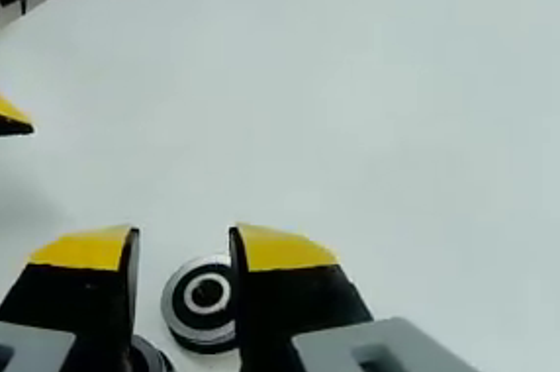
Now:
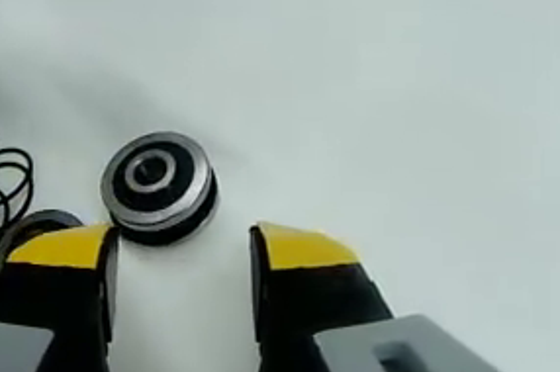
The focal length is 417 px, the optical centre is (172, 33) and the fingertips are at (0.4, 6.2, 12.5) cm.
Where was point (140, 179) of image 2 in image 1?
[197, 300]
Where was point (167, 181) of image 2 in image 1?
[222, 305]
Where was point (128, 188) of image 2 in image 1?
[186, 308]
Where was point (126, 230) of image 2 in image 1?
[184, 340]
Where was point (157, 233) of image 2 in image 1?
[215, 344]
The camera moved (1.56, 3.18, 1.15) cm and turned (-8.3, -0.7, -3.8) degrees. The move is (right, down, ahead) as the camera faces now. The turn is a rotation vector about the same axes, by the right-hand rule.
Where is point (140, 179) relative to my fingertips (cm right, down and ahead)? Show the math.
Match in image 1: (197, 300)
Lens distortion: too large to triangulate
Depth by eye ≈ 14.2 cm
Right of the camera ≈ -1.2 cm
Down from the camera ≈ 5.2 cm
From the fingertips = (right, down, depth) - fingertips = (-1.2, 5.2, 14.2) - (0.4, 6.2, 12.5) = (-1.6, -1.0, 1.7) cm
Between the fingers? no
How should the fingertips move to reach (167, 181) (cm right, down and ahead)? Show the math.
Match in image 1: (222, 305)
Lens distortion: too large to triangulate
Depth by eye ≈ 13.5 cm
Right of the camera ≈ -0.2 cm
Down from the camera ≈ 5.0 cm
From the fingertips = (right, down, depth) - fingertips = (-0.2, 5.0, 13.5) - (0.4, 6.2, 12.5) = (-0.6, -1.2, 1.0) cm
Between the fingers? maybe
